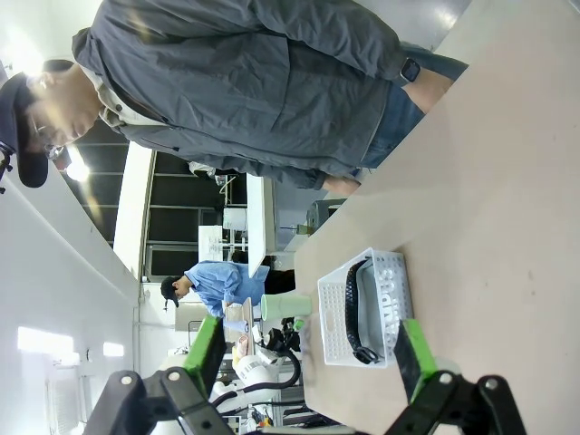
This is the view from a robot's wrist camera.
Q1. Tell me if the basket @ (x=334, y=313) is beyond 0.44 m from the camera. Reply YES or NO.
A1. YES.

